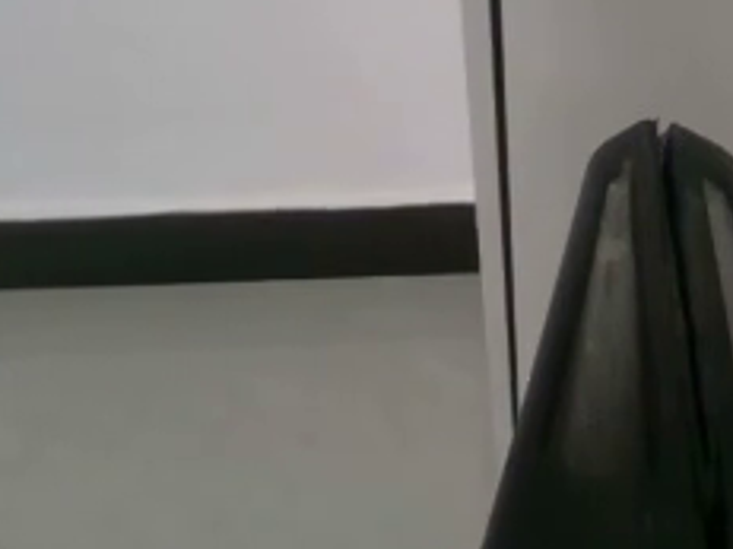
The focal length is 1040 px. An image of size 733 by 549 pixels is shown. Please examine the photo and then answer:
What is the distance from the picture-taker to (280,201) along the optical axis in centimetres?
86.3

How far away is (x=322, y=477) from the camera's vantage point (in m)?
0.80

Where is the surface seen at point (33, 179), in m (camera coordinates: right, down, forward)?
(-0.253, -0.076, 0.870)

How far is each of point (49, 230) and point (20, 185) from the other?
45mm

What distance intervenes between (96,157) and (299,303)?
19.7 centimetres

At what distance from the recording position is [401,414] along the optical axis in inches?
32.52

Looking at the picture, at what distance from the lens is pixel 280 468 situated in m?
0.81

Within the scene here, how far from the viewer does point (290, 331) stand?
889mm

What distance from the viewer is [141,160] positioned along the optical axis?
0.85 m

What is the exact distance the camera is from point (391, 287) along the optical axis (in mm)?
901

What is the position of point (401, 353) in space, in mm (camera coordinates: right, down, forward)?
(31, 63, 859)

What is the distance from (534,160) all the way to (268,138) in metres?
0.44

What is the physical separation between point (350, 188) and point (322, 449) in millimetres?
204

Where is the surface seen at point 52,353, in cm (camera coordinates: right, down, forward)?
(-24.6, 6.2, 91.0)

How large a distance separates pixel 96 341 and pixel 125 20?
0.28 meters

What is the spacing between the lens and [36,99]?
0.81 metres

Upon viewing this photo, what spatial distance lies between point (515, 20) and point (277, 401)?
1.784 feet

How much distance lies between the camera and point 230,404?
2.803 feet
